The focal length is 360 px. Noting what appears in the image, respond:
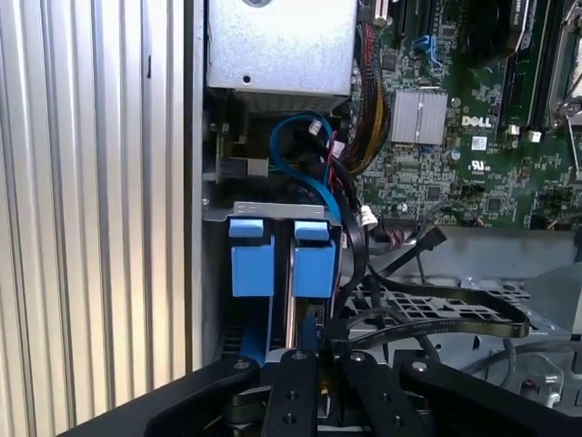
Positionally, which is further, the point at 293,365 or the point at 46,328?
the point at 46,328

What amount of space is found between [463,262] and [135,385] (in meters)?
0.34

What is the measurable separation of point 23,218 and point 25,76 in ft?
0.41

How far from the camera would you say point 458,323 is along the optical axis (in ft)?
0.60

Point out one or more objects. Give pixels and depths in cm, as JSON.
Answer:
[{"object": "green circuit board", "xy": [455, 174], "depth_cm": 31.3}]

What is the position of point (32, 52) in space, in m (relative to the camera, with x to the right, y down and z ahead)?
(-0.217, -0.142, 0.297)

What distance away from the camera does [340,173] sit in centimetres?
22.9

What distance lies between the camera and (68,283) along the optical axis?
1.096 feet

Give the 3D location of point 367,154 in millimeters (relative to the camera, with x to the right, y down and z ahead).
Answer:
(52, -46, 243)

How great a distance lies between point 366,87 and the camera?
22.3 cm

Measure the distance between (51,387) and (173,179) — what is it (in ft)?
0.80

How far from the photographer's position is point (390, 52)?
0.29 m

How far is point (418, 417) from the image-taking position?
7.9 cm

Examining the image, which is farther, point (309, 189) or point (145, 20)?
point (145, 20)

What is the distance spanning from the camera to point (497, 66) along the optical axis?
296mm

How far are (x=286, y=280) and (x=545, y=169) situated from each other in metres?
0.27

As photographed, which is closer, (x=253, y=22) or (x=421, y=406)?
(x=421, y=406)

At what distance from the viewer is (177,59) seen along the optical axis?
30.7 centimetres
